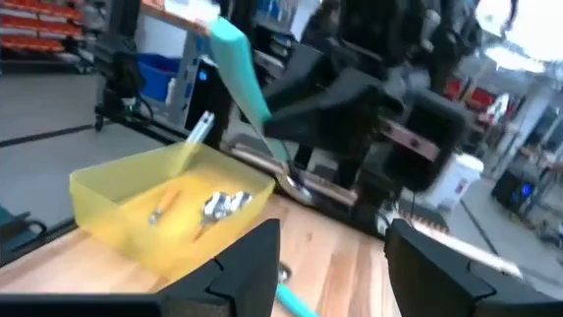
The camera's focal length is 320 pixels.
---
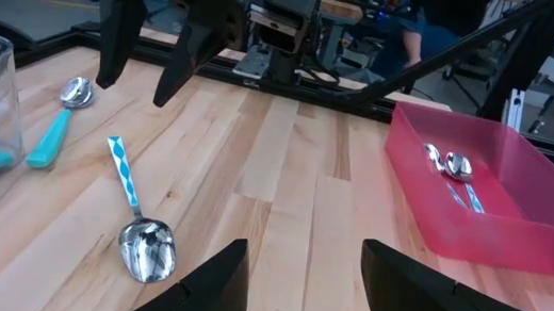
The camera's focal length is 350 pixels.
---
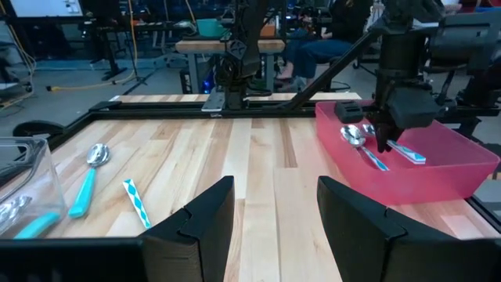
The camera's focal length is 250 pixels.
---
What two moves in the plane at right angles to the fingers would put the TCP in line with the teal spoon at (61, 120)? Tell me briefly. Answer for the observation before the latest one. Shift it 254 millimetres to the left and 2 millimetres up.
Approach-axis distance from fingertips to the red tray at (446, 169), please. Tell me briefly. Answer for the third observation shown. I'd say 204 millimetres.
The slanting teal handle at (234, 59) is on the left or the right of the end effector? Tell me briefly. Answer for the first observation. My answer: left.
